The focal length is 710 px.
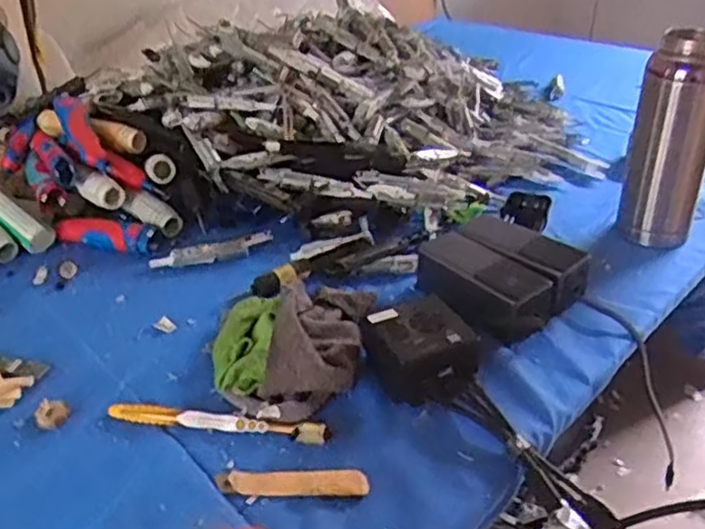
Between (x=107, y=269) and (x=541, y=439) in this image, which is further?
(x=107, y=269)

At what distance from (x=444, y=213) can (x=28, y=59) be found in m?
0.658

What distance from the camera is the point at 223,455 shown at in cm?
53.1

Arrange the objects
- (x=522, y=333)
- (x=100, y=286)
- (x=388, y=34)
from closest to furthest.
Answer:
(x=522, y=333) → (x=100, y=286) → (x=388, y=34)

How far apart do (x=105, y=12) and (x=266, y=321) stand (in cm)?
99.4

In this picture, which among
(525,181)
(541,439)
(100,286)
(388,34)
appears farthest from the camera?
(388,34)

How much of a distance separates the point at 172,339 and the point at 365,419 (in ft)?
0.678

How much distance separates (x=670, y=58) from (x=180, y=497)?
59.1 centimetres

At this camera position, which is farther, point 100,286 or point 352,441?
point 100,286

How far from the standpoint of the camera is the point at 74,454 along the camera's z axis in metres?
0.539

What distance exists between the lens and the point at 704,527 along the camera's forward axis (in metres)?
1.179

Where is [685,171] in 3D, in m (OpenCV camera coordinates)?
(0.350, -0.098, 0.745)

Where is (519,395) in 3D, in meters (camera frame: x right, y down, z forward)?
(0.133, 0.104, 0.565)

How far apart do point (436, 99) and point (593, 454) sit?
0.751m

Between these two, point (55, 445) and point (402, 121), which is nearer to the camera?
point (55, 445)

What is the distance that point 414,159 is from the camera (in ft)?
2.802

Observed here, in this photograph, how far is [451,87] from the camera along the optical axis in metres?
0.992

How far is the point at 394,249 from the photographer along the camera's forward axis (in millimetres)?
737

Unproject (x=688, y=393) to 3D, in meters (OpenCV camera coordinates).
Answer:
(0.677, 0.260, 1.429)

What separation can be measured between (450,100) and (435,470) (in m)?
0.574

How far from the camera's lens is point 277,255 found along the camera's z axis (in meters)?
0.775

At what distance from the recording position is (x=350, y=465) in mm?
520

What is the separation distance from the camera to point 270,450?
0.533 m
